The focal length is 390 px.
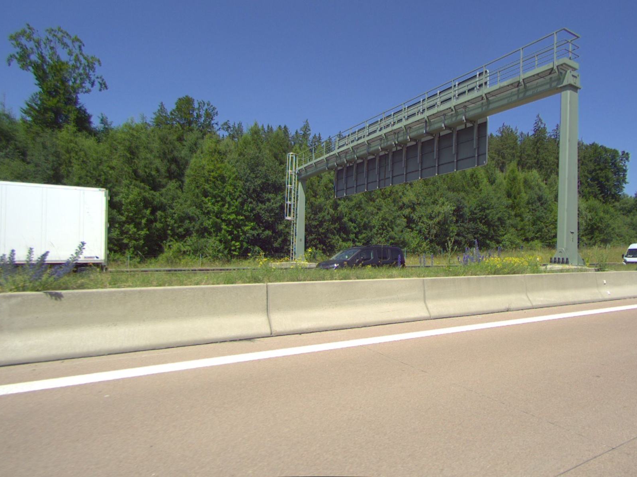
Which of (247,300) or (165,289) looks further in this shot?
(247,300)

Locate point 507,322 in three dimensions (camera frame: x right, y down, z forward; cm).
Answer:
(363, 156, 745)

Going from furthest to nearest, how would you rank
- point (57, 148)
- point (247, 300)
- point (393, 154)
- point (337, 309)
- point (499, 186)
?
point (499, 186) > point (57, 148) > point (393, 154) > point (337, 309) > point (247, 300)

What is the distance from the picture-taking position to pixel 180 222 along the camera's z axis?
3696 centimetres

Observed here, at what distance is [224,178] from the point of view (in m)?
37.8

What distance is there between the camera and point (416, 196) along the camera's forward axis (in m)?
50.5

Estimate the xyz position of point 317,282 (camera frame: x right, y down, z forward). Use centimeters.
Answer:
(-1, 76, 698)

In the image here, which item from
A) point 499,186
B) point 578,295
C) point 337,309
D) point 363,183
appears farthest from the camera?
point 499,186

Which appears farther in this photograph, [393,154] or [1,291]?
[393,154]

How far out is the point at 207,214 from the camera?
37.9 m

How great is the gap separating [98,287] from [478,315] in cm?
701

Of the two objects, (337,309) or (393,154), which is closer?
(337,309)

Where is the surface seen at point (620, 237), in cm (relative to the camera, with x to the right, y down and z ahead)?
(6103, -28, 7817)

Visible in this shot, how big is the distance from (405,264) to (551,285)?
13.5 feet

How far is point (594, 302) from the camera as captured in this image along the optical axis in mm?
10325

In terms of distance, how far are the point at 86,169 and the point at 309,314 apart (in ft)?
114

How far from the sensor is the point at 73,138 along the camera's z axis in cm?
3392

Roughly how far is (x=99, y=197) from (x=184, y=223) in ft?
68.0

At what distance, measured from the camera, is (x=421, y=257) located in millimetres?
9497

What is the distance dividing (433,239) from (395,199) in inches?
270

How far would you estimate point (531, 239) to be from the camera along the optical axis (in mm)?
56667

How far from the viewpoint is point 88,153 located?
105ft

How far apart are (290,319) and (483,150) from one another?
13638 mm
